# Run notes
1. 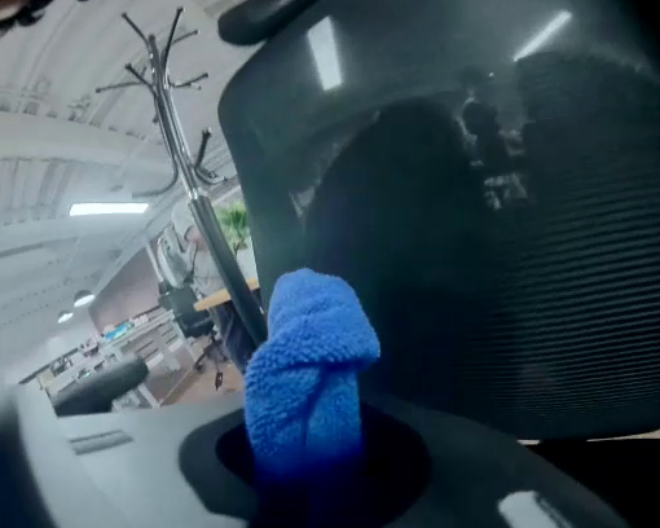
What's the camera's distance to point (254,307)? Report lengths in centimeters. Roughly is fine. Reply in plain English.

That's 41cm.

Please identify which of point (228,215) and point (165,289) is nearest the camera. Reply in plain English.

That's point (228,215).

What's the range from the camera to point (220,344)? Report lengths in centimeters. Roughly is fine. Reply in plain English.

About 201cm from the camera.

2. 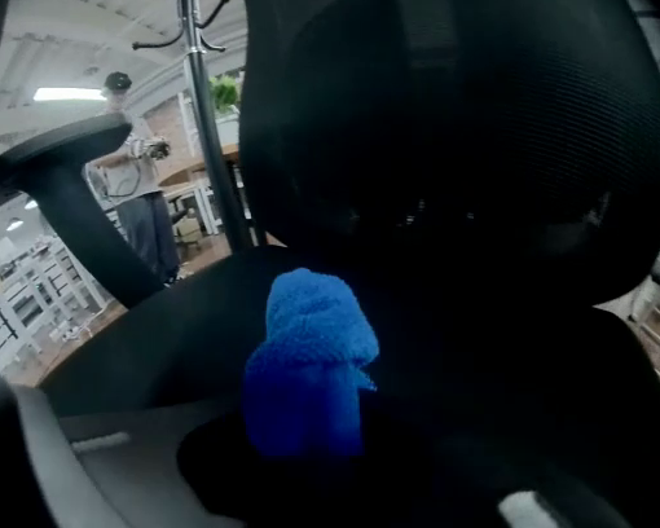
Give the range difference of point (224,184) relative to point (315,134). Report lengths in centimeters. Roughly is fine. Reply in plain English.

Point (224,184) is farther by 25cm.

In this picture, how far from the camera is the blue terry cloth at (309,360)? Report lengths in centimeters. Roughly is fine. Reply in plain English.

Roughly 6cm.

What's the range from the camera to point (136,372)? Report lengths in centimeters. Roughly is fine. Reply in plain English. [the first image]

10cm or so.

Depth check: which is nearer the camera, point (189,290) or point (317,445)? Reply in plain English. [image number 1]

Point (317,445) is nearer.

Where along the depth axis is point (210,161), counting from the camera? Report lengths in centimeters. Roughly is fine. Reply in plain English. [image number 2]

It's 38cm away.

